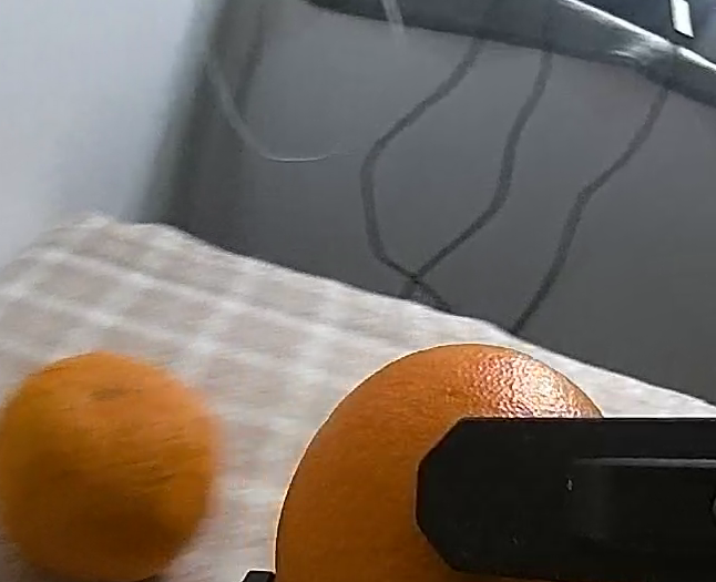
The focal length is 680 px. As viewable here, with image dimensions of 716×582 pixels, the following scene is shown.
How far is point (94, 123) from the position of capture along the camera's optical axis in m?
0.409

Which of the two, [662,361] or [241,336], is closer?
[241,336]

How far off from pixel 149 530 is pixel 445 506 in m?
0.124

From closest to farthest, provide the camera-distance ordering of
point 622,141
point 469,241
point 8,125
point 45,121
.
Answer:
point 8,125 → point 45,121 → point 622,141 → point 469,241

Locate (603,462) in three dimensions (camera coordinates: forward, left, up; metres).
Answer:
(0.063, -0.024, -0.017)

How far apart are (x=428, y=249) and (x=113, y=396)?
48.5 centimetres

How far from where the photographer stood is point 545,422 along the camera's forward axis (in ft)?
0.234

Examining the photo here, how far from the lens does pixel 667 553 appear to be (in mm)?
57

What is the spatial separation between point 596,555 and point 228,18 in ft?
1.991

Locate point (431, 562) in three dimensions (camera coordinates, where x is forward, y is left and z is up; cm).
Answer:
(8.1, -0.9, -3.4)

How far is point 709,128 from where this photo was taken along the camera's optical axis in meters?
0.565

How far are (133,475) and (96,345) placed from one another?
12.7cm

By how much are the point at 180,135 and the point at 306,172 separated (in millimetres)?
124

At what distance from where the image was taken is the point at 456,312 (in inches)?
26.60

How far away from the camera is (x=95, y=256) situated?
343mm

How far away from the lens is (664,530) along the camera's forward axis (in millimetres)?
57

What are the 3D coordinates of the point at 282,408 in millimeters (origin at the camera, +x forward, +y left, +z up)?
(279, 32, -48)

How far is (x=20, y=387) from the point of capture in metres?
0.184

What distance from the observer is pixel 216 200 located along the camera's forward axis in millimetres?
668

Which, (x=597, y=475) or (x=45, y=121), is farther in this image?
(x=45, y=121)

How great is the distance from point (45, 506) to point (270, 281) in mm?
213

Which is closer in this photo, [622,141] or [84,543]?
[84,543]

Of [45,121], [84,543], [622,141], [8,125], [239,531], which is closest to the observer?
[84,543]
